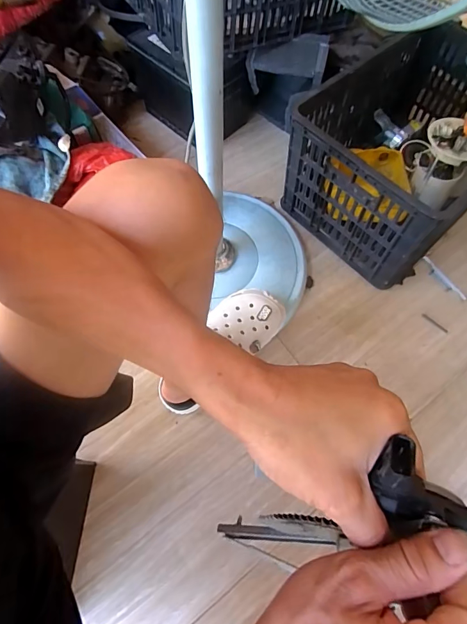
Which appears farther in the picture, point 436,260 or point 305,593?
point 436,260

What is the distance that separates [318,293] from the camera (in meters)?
0.786

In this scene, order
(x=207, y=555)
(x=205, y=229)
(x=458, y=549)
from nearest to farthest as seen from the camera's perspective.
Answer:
(x=458, y=549)
(x=205, y=229)
(x=207, y=555)

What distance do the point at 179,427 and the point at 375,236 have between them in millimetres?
498

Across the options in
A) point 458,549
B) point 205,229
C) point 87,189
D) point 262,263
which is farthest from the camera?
point 262,263

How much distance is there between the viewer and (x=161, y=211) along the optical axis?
28.9cm

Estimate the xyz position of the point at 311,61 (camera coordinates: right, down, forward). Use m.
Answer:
(0.164, -0.532, 0.741)

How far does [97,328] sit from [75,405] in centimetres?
19.7

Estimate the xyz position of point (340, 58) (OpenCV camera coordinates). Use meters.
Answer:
(0.238, -0.567, 0.775)

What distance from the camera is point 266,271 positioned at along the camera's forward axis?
0.752 metres

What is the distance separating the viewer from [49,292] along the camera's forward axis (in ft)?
0.801

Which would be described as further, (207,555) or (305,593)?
(207,555)

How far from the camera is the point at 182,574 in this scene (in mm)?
625

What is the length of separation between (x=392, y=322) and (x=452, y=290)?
0.156 metres

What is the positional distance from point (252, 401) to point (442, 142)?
0.688 m

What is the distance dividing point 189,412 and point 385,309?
0.433 metres

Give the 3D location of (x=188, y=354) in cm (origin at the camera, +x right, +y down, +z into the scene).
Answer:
(-2.5, 2.2, 21.9)

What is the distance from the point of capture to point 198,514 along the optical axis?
65.1cm

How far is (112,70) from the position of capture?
3.018 feet

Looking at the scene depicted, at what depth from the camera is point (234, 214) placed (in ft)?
2.678

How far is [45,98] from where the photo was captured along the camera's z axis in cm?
68.7

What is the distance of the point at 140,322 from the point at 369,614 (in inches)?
7.48

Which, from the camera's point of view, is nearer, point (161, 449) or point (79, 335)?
point (79, 335)
